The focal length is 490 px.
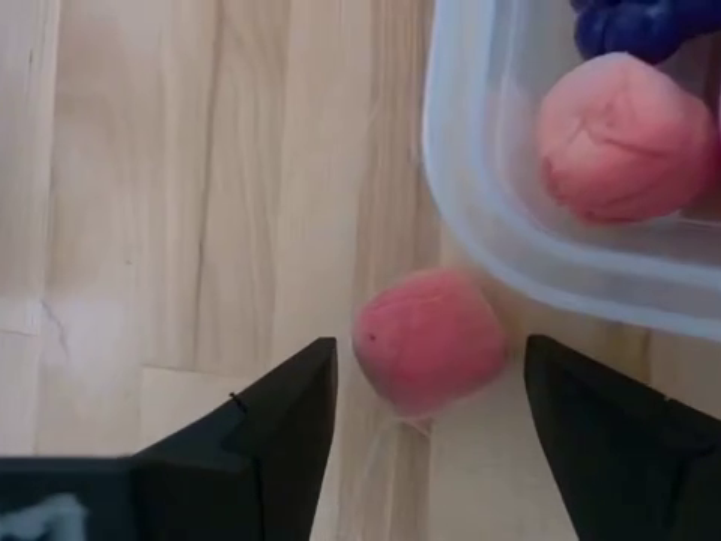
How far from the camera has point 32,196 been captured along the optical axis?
17.8 centimetres

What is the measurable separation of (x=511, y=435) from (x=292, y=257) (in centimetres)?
7.3

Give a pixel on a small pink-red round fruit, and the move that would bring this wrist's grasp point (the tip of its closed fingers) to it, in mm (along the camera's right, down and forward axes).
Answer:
[430,341], offset (-1, -4, -7)

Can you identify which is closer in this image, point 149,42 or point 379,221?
point 379,221

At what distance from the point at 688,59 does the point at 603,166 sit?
0.03 metres

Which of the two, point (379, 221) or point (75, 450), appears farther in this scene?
point (75, 450)

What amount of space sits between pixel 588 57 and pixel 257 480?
0.09m

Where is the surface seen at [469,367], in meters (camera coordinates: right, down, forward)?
(0.023, 0.021, 0.103)

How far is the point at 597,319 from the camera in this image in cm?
10.6

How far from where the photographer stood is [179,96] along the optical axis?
15.4cm

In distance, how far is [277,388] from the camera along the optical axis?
0.258 ft

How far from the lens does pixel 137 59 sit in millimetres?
161

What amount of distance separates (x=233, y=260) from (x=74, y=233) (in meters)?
0.07

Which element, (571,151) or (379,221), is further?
(379,221)

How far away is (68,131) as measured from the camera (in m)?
0.17

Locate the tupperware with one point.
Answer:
(503, 226)

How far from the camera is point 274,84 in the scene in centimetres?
14.0

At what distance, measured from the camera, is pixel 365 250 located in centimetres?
12.7

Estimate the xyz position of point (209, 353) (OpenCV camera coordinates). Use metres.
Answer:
(-0.045, 0.025, 0.146)
